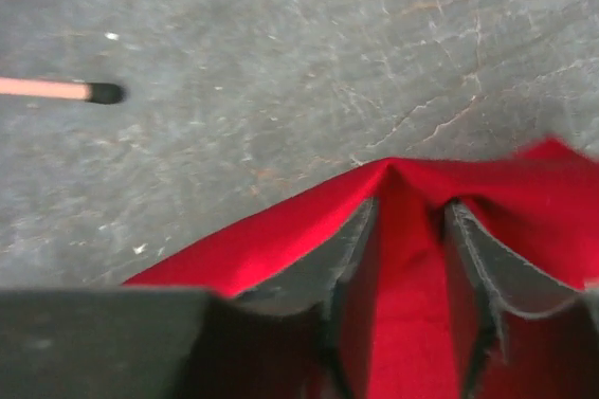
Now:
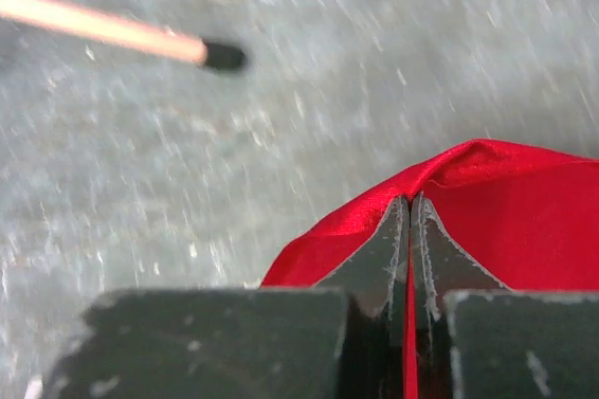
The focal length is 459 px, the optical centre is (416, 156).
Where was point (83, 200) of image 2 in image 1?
[34, 203]
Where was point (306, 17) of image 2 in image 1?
[158, 56]
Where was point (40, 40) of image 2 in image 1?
[1, 100]
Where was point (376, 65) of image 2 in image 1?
[202, 81]
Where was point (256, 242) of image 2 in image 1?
[138, 214]
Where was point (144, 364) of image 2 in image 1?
on the gripper
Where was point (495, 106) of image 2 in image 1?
[276, 96]
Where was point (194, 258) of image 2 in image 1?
[102, 230]
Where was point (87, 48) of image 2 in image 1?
[29, 100]
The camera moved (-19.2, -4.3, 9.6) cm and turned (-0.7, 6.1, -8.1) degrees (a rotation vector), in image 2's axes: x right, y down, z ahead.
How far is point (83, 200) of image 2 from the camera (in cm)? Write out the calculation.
Same point in image 1: (34, 203)
Lens distortion: small
Without the rotation = (34, 203) rotated by (0.7, -6.1, 8.1) degrees = (-60, 138)
Disparity in x = -60 − 83 = -143 px
Pixels from centre = -60 − 416 = -476 px
Depth = (focal length × move right − pixels from centre × move ahead) / disparity = (459 × (-19.2) − (-476) × 9.6) / (-143) = (-8812.8 − (-4569.6)) / (-143) = -4243.2 / (-143) = 29.7 cm
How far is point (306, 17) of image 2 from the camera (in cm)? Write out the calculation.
Same point in image 1: (158, 56)
Lens distortion: small
Without the rotation = (158, 56) rotated by (0.7, -6.1, 8.1) degrees = (107, 2)
Disparity in x = 107 − 306 = -199 px
Pixels from centre = 107 − 416 = -309 px
Depth = (focal length × move right − pixels from centre × move ahead) / disparity = (459 × (-19.2) − (-309) × 9.6) / (-199) = (-8812.8 − (-2966.4)) / (-199) = -5846.4 / (-199) = 29.4 cm
